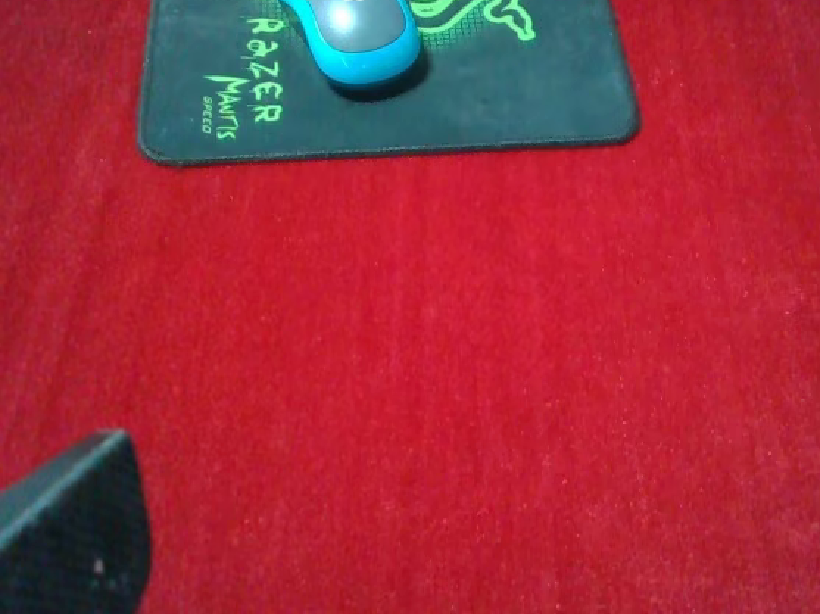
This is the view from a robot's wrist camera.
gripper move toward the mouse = 6.3 centimeters to the left, 2.0 centimeters up and 34.3 centimeters forward
